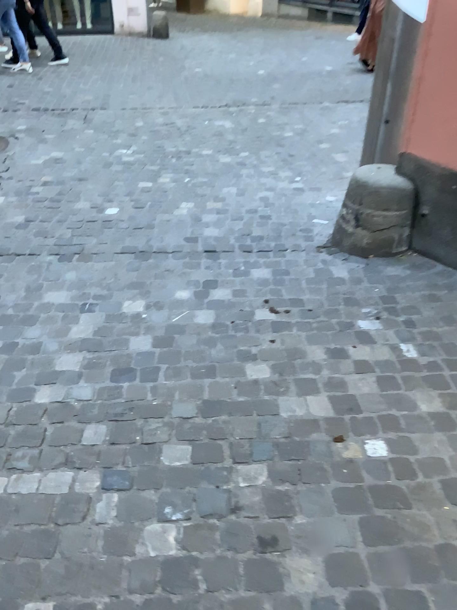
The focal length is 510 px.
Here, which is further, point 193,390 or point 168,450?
point 193,390

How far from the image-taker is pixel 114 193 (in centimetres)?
350

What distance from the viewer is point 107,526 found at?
4.45ft

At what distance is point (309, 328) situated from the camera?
217 centimetres

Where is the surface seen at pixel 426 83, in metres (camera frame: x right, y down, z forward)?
(0.96, -1.04, 2.47)

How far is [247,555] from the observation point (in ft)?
4.25

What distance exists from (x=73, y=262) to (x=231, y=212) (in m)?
1.07

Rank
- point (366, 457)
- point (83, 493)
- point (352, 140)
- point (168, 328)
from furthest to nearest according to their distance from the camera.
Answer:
point (352, 140) > point (168, 328) > point (366, 457) > point (83, 493)

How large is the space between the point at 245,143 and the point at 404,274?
236cm

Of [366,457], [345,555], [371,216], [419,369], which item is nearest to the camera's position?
[345,555]

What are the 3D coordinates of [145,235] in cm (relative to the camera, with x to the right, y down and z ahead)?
(-48, -36, 295)

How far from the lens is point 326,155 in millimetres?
4191

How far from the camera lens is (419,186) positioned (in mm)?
2666

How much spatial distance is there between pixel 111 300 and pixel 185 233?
789 mm

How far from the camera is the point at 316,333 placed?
2141 mm

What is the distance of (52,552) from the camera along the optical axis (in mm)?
1294

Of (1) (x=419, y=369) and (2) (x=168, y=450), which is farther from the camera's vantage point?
(1) (x=419, y=369)

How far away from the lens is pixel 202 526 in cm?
136

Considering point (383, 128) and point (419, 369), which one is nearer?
point (419, 369)

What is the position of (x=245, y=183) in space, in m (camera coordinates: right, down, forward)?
(0.13, -0.83, 3.66)

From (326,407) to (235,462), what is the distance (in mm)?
398

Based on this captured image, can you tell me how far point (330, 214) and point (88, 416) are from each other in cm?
211

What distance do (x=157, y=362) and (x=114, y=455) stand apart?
0.48 metres
